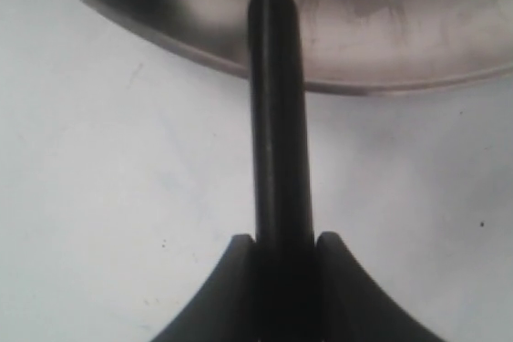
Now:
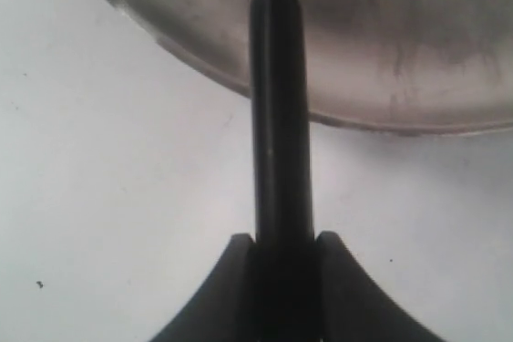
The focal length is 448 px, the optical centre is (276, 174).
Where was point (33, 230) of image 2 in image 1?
out of view
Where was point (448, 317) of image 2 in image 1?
hidden
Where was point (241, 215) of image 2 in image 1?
[156, 173]
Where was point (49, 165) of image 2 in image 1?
out of view
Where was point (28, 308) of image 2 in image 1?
out of view
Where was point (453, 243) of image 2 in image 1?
[374, 218]
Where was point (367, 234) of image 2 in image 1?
hidden
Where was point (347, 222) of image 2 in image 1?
hidden
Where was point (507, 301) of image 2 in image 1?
[423, 280]
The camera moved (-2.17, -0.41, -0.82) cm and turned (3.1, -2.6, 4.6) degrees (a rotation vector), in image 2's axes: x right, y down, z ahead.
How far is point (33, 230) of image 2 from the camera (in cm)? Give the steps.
Match in image 1: out of view, so can't triangulate
Depth ≈ 18.0 cm
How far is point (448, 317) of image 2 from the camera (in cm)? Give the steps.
Match in image 1: hidden, so can't triangulate
Depth ≈ 17.9 cm
